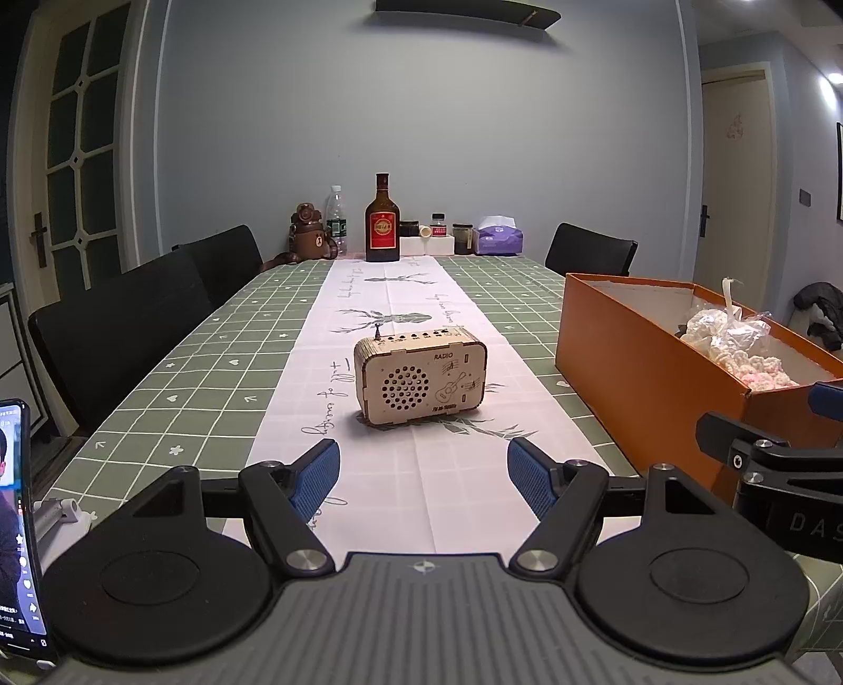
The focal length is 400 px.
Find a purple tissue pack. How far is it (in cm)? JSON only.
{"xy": [498, 240], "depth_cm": 118.8}
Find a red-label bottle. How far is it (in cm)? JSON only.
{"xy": [382, 227], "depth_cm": 105.4}
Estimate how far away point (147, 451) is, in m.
0.29
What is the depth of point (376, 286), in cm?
82.3
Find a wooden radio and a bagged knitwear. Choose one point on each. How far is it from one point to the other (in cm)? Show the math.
Wooden radio: at (419, 383), depth ≈ 34.3 cm
Bagged knitwear: at (729, 334), depth ≈ 32.1 cm
Offset in the image plane ≈ 32.7 cm
Depth offset = 34.3 − 32.1 = 2.2 cm
Total distance = √(offset in the image plane² + depth offset²) = √(32.7² + 2.2²) = 32.8 cm
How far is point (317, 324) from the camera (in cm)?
60.1
